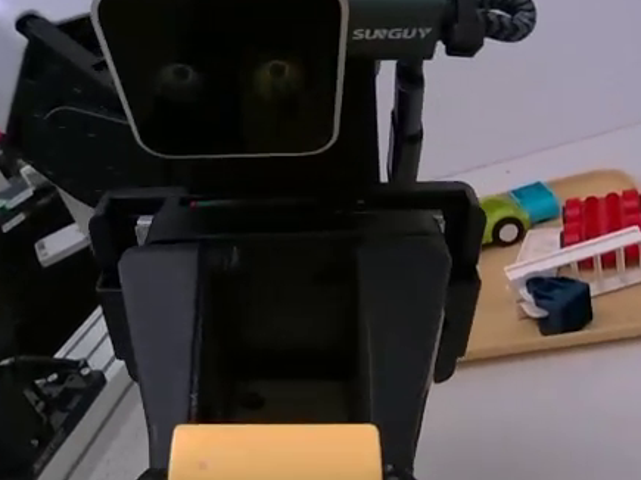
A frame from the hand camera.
Q1. Quick sanity check: the spot at pixel [296, 62] more than 6 centimeters out from the camera? Write 1 for yes and 0 for no.
A1. 1

Q2. The spot at pixel [146, 22] or the spot at pixel [423, 301], which one's closer?
A2. the spot at pixel [146, 22]

Q3. Compute the depth difference, the spot at pixel [545, 165] minus the spot at pixel [0, 414]. Measure in cm.
A3. 30 centimeters

Q4. How far is the spot at pixel [540, 314] to the spot at pixel [146, 22] (cm)?
A4. 39 centimeters

